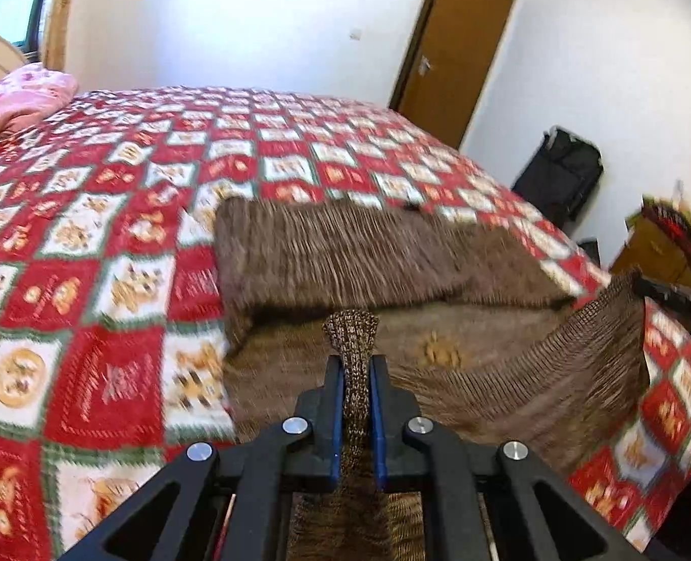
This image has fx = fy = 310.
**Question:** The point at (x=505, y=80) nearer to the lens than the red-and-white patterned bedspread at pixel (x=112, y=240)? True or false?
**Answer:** false

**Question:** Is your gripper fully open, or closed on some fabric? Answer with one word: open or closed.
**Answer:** Closed

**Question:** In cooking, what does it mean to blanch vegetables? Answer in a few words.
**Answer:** Boil briefly, then cool quickly

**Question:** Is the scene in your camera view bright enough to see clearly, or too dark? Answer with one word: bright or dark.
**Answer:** Bright

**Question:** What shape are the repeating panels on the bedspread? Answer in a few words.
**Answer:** Squares, in a checkered grid

